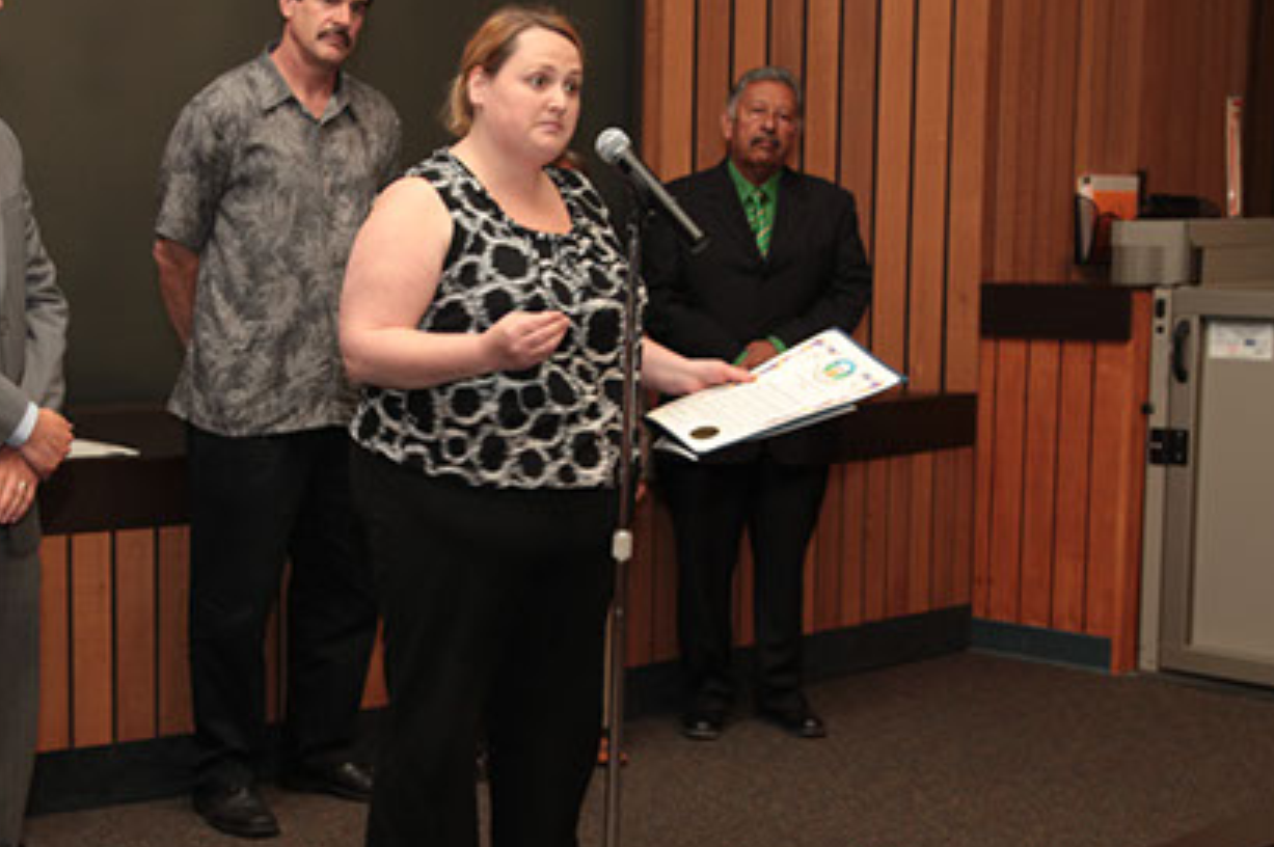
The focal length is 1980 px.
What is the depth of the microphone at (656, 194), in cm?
255.9
